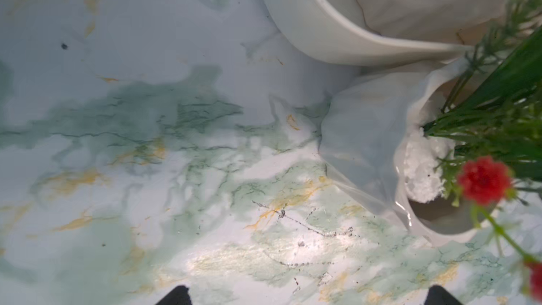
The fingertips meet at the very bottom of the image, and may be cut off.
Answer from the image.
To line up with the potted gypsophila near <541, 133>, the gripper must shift right.
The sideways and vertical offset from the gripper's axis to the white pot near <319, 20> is 7 mm right and 92 mm up.
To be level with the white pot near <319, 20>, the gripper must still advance 50 mm.
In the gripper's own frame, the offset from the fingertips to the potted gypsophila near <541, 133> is 77 mm right, 60 mm up and 11 mm forward.
